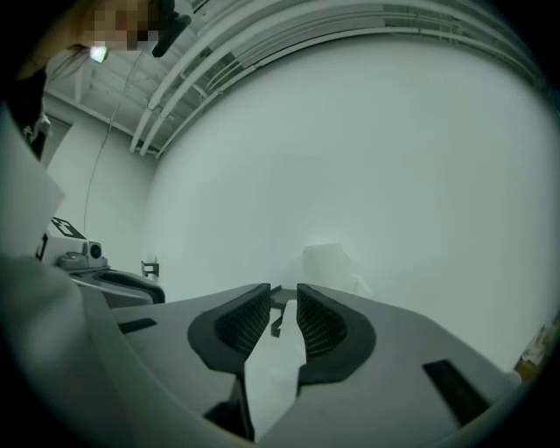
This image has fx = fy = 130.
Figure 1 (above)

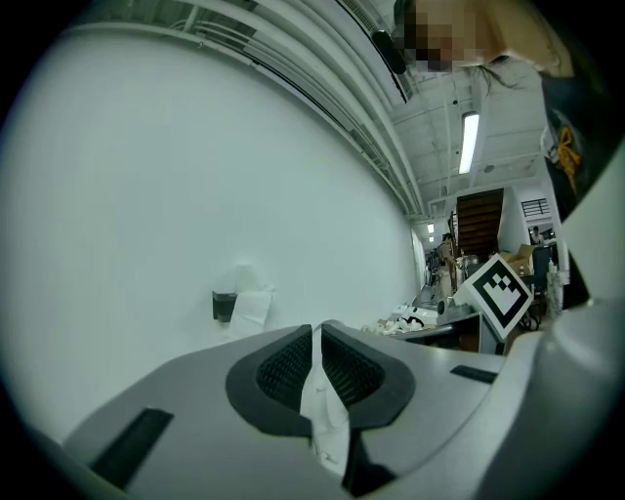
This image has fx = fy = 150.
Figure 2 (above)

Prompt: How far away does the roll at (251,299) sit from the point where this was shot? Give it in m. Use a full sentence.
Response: The z-distance from the camera to the roll at (251,299) is 0.431 m.

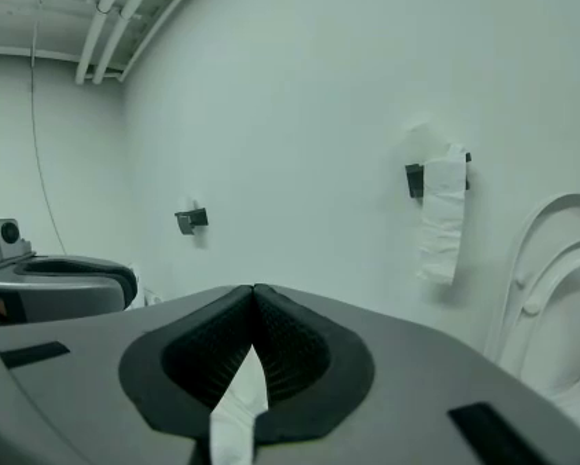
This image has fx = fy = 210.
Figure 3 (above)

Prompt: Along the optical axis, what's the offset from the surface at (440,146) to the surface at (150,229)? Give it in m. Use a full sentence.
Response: Along the optical axis, the surface at (150,229) is offset behind the surface at (440,146) by 1.036 m.

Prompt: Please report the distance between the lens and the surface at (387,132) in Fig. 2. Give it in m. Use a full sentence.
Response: Judging by eye, the surface at (387,132) in Fig. 2 is 1.333 m from the camera.

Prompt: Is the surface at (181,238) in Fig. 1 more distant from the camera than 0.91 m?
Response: No

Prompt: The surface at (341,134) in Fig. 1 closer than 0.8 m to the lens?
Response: Yes

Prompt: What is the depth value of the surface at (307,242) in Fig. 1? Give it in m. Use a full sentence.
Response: The camera's distance to the surface at (307,242) in Fig. 1 comes out to 0.318 m.

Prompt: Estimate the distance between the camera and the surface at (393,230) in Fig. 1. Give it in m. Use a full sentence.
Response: The surface at (393,230) in Fig. 1 has a depth from the camera of 0.237 m.

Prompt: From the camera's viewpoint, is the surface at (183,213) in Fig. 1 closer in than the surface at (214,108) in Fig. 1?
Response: Yes

